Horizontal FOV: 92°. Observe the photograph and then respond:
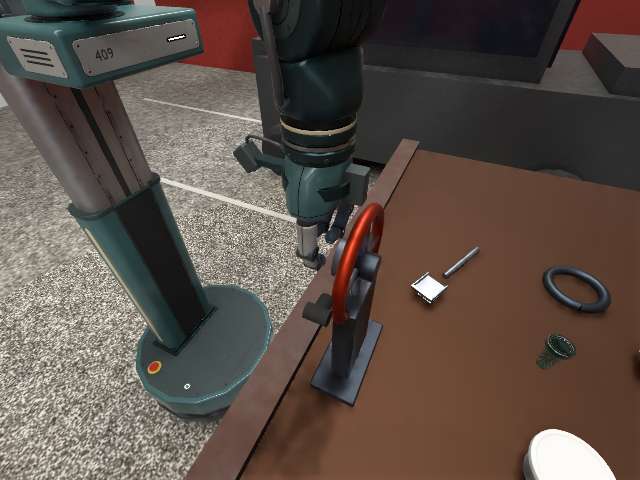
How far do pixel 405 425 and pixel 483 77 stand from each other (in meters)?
2.108

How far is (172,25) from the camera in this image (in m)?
0.574

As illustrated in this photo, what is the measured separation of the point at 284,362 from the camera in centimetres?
50.6

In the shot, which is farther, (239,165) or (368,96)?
(239,165)

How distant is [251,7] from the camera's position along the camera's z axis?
0.613 feet

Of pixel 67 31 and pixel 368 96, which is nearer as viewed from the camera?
pixel 67 31

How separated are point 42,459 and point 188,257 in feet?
3.060

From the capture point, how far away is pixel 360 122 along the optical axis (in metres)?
2.281

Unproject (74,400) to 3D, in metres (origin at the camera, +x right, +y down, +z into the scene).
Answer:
(-1.027, 0.671, 1.288)

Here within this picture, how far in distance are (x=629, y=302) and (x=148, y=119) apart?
13.849 ft

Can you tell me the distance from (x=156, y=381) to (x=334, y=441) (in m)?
0.927

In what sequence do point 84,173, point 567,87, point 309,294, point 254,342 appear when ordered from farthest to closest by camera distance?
point 567,87
point 254,342
point 84,173
point 309,294

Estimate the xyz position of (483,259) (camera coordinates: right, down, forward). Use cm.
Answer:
(37.5, 4.5, 70.6)

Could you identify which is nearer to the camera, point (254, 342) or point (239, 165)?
point (254, 342)

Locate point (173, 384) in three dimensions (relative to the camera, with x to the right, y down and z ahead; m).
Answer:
(-0.522, 0.515, 1.097)

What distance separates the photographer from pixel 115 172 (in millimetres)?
767

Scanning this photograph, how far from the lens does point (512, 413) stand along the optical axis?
1.530 ft

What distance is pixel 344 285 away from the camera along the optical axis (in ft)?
1.026

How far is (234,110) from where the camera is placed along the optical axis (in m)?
3.771

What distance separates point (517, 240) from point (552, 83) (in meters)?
1.643

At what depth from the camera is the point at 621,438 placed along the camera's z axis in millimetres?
441

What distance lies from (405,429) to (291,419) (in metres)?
0.168

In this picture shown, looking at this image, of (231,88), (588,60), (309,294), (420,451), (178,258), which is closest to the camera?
(420,451)
